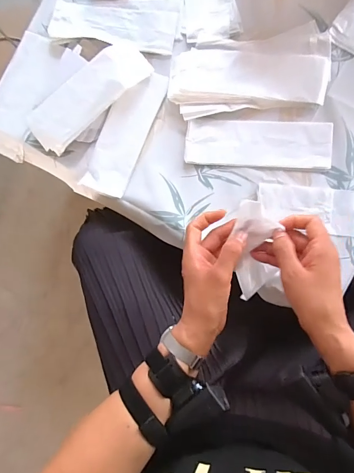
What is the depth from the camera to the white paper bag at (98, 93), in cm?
65.2
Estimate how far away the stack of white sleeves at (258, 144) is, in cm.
61.5
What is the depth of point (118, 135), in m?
0.640
